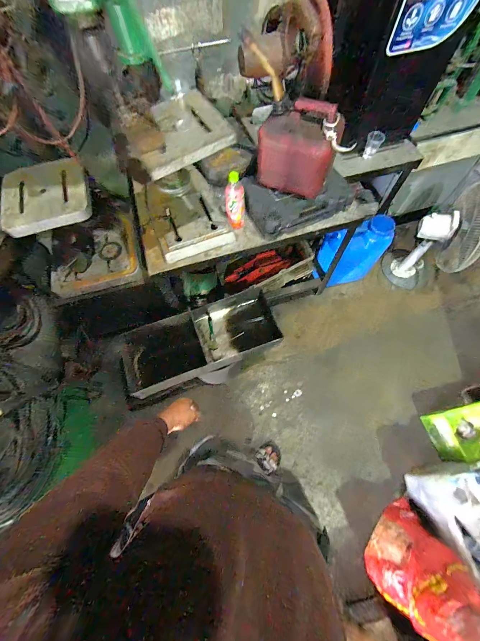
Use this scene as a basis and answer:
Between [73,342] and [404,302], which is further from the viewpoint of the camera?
[404,302]

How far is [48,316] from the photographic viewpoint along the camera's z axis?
109.0 centimetres

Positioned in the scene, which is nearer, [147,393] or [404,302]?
[147,393]

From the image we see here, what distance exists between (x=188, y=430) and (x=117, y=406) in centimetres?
35.3

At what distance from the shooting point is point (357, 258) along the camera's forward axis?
1306 mm

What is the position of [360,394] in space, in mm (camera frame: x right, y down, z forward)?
(650, 397, 1392)

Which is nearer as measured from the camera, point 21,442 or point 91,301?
point 21,442

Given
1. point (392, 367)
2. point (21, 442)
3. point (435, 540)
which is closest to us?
point (21, 442)

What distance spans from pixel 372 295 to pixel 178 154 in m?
1.250

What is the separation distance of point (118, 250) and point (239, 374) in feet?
2.671

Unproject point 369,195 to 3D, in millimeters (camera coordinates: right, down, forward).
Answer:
(621, -600, 1245)

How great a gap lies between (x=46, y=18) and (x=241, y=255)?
0.989 meters

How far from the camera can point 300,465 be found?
1.205 m

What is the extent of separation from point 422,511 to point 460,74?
170.5cm

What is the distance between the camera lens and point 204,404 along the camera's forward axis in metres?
1.315

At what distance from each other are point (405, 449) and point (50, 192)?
1729 mm

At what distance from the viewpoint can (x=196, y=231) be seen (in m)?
0.902

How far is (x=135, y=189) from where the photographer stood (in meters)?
1.064

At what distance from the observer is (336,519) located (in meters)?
1.153

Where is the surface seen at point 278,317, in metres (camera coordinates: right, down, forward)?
(0.215, -0.017, 1.429)

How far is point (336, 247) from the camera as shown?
4.033 ft

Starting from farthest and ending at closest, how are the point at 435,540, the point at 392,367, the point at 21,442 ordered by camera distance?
the point at 392,367
the point at 435,540
the point at 21,442

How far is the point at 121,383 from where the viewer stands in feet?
3.913
